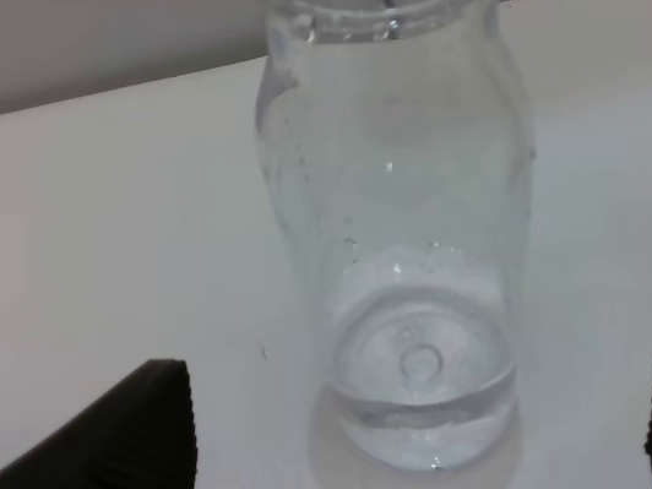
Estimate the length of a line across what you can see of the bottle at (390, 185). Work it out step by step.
True span: about 10.8 cm
Opposite edges: (267, 185), (530, 185)
Apparent span = 530 - 267 = 263 px
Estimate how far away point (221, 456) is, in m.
0.21
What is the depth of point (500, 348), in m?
0.23
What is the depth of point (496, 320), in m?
0.24
